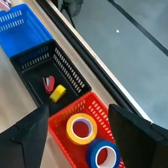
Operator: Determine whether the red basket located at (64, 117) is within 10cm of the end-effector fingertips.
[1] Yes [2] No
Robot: 2
